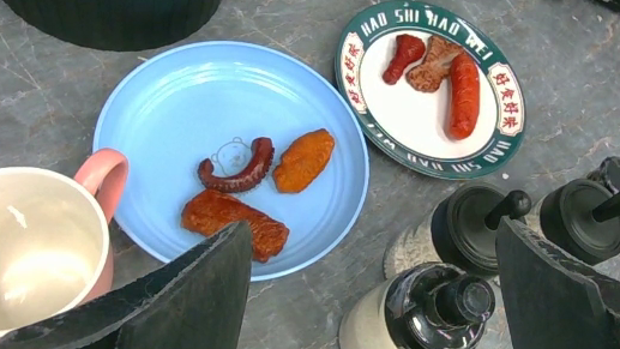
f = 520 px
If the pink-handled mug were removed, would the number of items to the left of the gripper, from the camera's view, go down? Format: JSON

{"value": "yes"}

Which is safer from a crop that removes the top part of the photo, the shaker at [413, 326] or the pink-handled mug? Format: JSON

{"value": "the shaker"}

